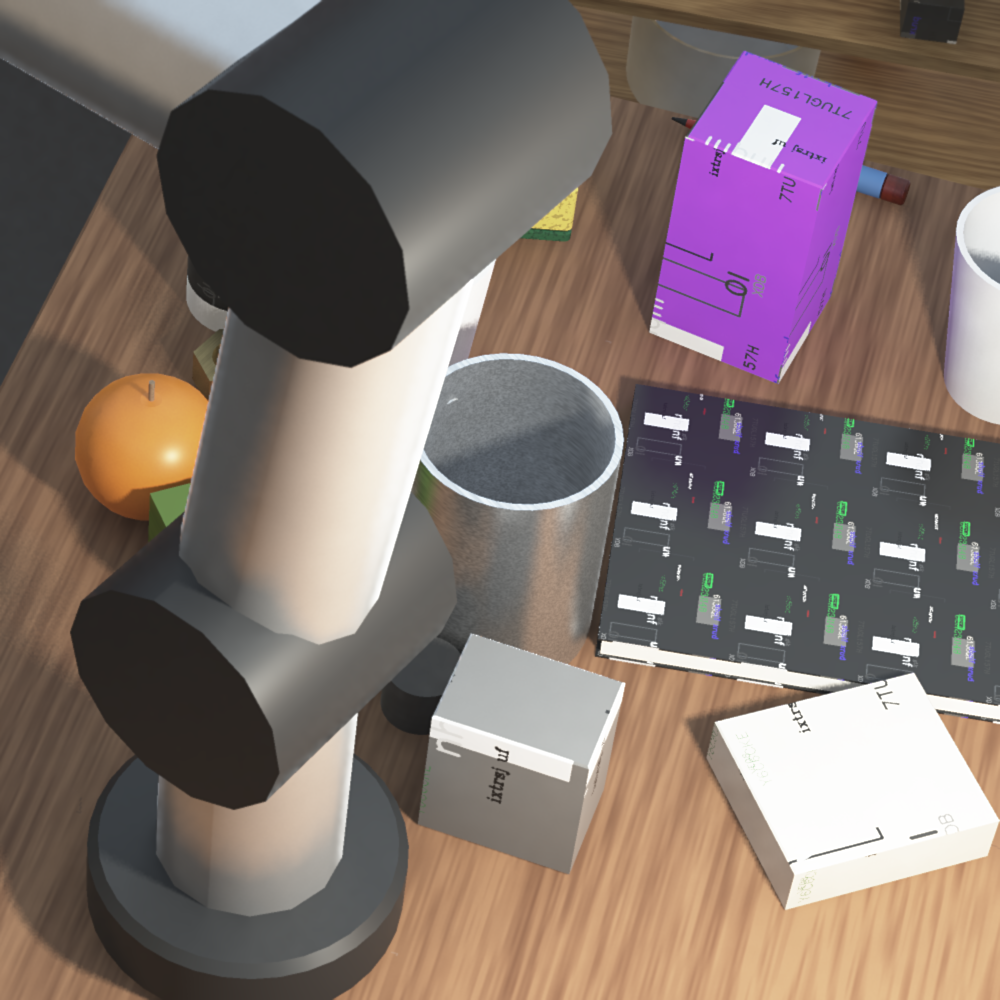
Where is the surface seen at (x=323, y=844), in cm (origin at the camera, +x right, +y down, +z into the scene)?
(-6.5, 12.6, 125.9)

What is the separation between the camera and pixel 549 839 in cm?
132.8

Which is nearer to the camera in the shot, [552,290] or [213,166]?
[213,166]

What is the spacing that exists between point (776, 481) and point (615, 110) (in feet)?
0.837

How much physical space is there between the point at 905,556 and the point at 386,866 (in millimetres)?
293

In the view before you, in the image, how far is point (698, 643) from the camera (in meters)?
1.412

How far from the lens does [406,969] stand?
51.32 inches

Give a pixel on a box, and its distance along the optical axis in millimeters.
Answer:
[851, 790], 1351 millimeters

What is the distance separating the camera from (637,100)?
302.3 cm

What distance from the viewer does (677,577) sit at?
1435mm

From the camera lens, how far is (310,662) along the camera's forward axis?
115.3 cm

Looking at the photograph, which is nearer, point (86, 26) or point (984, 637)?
point (86, 26)

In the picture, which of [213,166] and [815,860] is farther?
[815,860]

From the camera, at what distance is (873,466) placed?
1.489 meters

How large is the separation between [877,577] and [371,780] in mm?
256

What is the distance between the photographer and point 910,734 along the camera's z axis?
137.3 centimetres

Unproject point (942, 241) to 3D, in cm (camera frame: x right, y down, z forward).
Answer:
(20.7, -12.1, 160.8)

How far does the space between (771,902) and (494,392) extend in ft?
0.764
